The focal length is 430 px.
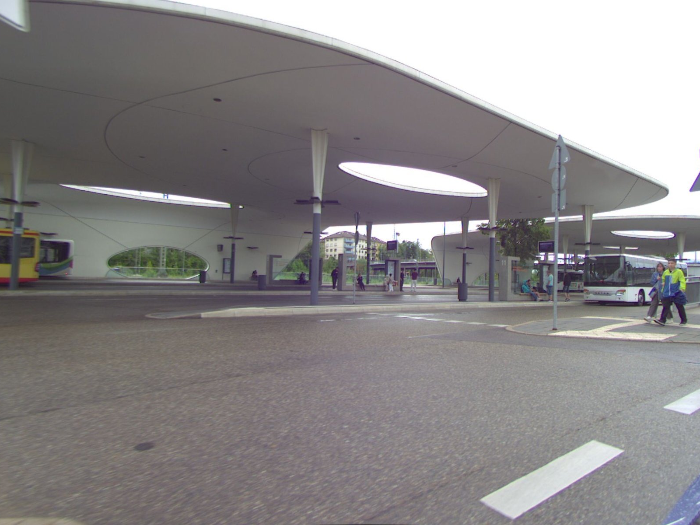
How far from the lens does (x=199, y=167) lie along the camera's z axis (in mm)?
24212

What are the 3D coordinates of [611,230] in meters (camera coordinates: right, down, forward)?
(31.11, -3.70, 50.45)

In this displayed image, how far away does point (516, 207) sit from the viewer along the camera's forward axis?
3342 cm

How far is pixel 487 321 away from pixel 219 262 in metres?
39.1

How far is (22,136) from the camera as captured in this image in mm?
19635

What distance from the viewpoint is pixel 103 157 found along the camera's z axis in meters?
22.9

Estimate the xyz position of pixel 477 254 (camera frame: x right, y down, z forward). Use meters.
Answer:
(21.44, -1.32, 72.19)

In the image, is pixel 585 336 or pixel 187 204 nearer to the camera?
pixel 585 336

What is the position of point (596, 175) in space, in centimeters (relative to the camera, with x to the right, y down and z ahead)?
(1393, -472, 2392)

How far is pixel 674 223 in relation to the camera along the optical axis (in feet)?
134

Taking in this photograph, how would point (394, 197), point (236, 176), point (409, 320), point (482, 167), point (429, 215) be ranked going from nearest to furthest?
point (409, 320), point (482, 167), point (236, 176), point (394, 197), point (429, 215)

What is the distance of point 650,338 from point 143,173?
86.4 ft

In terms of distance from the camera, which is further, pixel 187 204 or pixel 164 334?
pixel 187 204

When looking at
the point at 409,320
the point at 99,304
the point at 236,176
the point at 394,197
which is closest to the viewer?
the point at 409,320

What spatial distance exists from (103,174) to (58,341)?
22357 millimetres

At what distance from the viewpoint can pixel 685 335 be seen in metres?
8.84

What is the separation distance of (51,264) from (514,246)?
4066 cm

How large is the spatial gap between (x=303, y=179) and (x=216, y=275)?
23.9 metres

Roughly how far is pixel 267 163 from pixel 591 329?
1767cm

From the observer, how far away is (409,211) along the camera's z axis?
122ft

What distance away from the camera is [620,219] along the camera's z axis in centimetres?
4123

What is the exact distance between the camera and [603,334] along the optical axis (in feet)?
29.7

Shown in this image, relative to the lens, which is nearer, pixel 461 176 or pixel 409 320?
pixel 409 320
